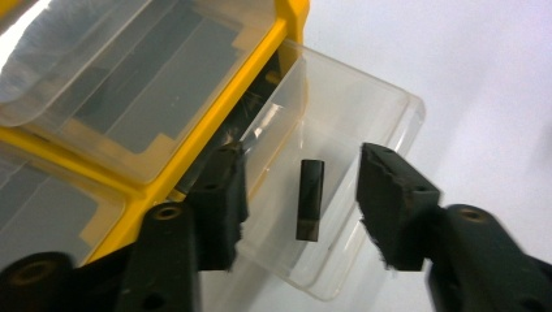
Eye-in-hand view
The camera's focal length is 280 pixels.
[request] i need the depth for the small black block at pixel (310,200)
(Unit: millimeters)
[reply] Approximately 206 mm.
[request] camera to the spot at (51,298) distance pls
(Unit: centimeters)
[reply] Close to 5.1 cm.
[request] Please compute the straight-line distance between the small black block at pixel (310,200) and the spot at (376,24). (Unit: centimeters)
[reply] About 21.4 cm, straight-line.
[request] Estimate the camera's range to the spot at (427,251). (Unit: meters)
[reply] It's about 0.076 m away.
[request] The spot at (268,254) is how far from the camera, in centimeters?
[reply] The depth is 22.7 cm.
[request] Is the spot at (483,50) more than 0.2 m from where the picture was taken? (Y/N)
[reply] Y.
